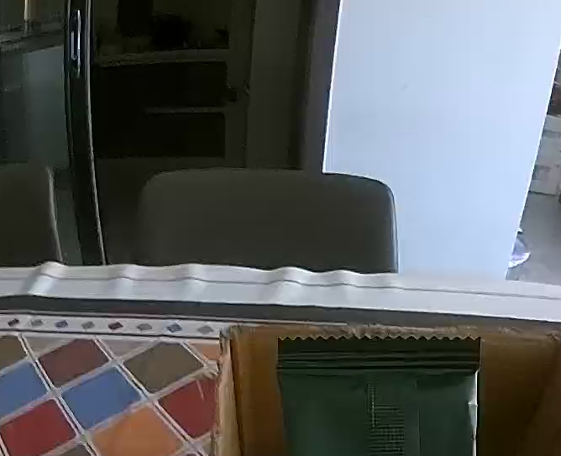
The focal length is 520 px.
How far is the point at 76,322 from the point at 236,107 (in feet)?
3.82

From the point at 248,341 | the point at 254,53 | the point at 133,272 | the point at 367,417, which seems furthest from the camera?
the point at 254,53

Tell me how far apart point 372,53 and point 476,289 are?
0.81 metres

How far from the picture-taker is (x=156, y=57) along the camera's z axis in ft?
10.27

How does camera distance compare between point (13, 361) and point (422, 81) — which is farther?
point (422, 81)

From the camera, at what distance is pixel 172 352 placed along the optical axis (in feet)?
1.72

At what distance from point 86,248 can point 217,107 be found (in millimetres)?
1842

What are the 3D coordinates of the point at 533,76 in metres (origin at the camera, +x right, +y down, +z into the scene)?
(0.647, -0.442, 1.241)

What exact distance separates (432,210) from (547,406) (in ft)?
3.76

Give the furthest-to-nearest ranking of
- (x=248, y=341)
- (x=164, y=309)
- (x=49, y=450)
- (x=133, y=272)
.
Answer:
1. (x=133, y=272)
2. (x=164, y=309)
3. (x=49, y=450)
4. (x=248, y=341)

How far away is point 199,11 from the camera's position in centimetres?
327.1

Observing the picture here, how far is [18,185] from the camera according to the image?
2.616 ft

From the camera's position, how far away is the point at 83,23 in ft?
4.49

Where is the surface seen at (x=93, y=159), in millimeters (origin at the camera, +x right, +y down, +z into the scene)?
(-592, -239, 1563)

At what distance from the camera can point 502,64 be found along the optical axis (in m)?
1.24

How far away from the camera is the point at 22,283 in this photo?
0.66 m

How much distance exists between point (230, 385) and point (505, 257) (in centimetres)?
137.0

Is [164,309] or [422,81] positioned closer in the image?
[164,309]

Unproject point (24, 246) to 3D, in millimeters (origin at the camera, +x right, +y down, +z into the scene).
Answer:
(-430, 7, 795)

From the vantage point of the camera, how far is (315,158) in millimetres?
1391

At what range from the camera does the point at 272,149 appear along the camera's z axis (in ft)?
5.20

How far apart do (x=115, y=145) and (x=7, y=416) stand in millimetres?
3183

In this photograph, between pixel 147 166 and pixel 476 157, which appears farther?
pixel 147 166
